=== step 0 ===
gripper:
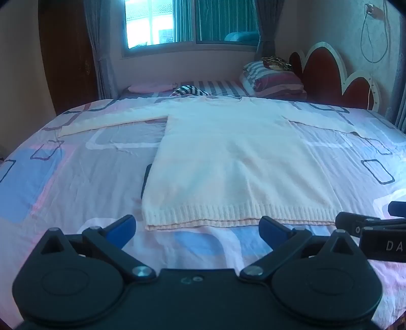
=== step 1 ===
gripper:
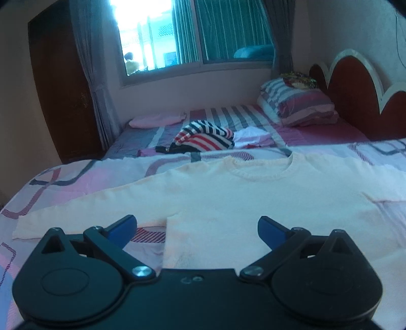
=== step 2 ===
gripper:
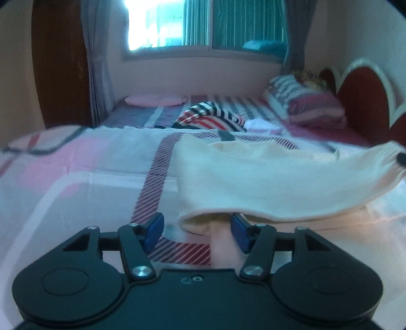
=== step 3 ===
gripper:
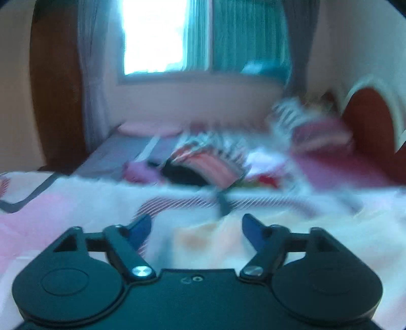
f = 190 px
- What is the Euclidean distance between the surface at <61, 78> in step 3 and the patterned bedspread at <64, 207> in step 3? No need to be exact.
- 189 cm
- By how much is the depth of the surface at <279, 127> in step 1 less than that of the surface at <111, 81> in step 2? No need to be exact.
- 32 cm
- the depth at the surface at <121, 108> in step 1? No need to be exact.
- 177 cm
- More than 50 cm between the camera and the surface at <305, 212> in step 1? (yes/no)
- No
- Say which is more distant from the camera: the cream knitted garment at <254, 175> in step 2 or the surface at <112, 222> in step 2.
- The cream knitted garment at <254, 175> in step 2
